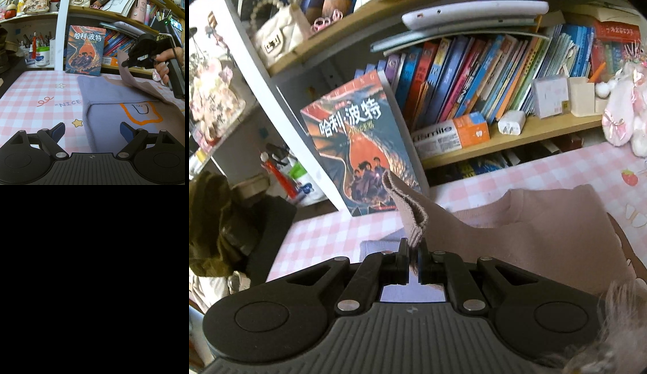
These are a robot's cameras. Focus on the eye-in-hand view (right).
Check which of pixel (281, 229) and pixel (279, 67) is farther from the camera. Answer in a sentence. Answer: Between pixel (281, 229) and pixel (279, 67), the one lying at greater depth is pixel (281, 229).
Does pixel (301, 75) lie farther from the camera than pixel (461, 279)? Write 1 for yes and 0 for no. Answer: 1
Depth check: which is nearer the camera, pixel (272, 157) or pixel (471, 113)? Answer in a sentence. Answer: For pixel (272, 157) versus pixel (471, 113), closer to the camera is pixel (471, 113).
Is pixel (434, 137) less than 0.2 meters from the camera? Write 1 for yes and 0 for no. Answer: 0
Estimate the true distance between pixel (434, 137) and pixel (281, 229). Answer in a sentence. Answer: The actual distance between pixel (434, 137) and pixel (281, 229) is close to 0.434 meters.
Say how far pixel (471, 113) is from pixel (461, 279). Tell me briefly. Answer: Straight-line distance, pixel (471, 113) to pixel (461, 279): 0.388 meters.
